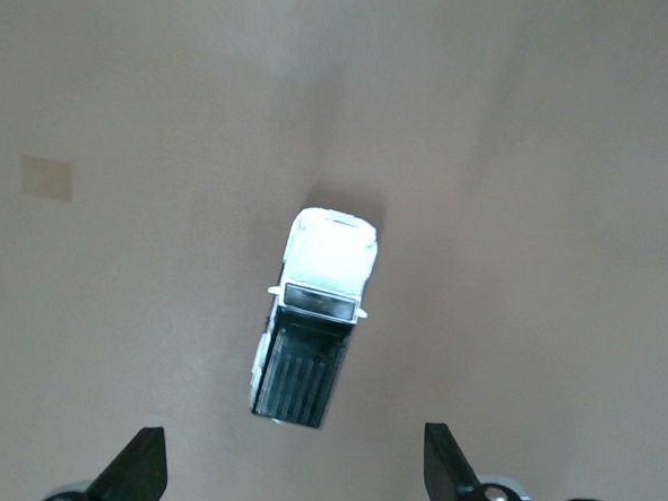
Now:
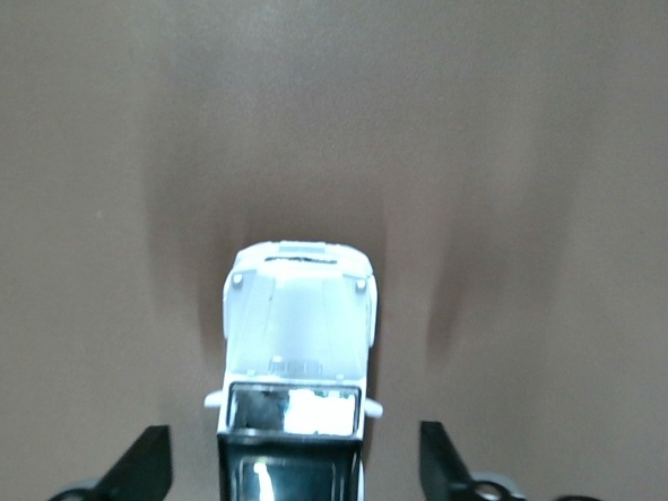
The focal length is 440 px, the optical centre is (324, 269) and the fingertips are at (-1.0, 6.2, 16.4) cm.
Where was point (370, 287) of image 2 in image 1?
[374, 246]
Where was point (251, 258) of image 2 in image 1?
[311, 215]
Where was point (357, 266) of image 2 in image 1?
[370, 232]
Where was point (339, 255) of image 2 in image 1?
[360, 224]
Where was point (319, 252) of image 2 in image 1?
[349, 220]
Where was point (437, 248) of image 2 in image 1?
[415, 235]
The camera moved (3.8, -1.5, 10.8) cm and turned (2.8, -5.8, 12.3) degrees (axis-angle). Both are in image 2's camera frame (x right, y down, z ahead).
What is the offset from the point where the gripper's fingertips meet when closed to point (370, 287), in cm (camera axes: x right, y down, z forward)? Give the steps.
Match in image 1: (374, 246)
Lens distortion: small
Without the rotation = (374, 246) rotated by (-2.8, 5.8, -12.3) degrees = (415, 252)
Disparity in x = 415 - 370 = 45 px
Pixels from centre = 415 - 324 = 91 px
Depth = (focal length × move right - pixels from centre × move ahead) / disparity = (440 × 3.8 - 91 × 10.8) / 45 = (1672 - 982.8) / 45 = 689.2 / 45 = 15.3 cm
Right of the camera = (x - centre x) × depth / focal length = (370 - 324) × 15.3 / 440 = 1.6 cm
Down from the camera = (y - centre y) × depth / focal length = (287 - 269) × 15.3 / 440 = 0.6 cm
From the fingertips = (right, down, depth) - fingertips = (1.6, 0.6, 15.3) - (-1.0, 6.2, 16.4) = (2.6, -5.6, -1.1) cm
Between the fingers? no
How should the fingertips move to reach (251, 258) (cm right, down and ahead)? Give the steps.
Match in image 1: (311, 215)
Lens distortion: small
Without the rotation = (311, 215) rotated by (-2.8, 5.8, -12.3) degrees = (346, 236)
Disparity in x = 346 - 251 = 95 px
Pixels from centre = 346 - 324 = 22 px
Depth = (focal length × move right - pixels from centre × move ahead) / disparity = (440 × 3.8 - 22 × 10.8) / 95 = (1672 - 237.6) / 95 = 1434.4 / 95 = 15.1 cm
Right of the camera = (x - centre x) × depth / focal length = (251 - 324) × 15.1 / 440 = -2.5 cm
Down from the camera = (y - centre y) × depth / focal length = (258 - 269) × 15.1 / 440 = -0.4 cm
From the fingertips = (right, down, depth) - fingertips = (-2.5, -0.4, 15.1) - (-1.0, 6.2, 16.4) = (-1.5, -6.6, -1.3) cm
Between the fingers? no
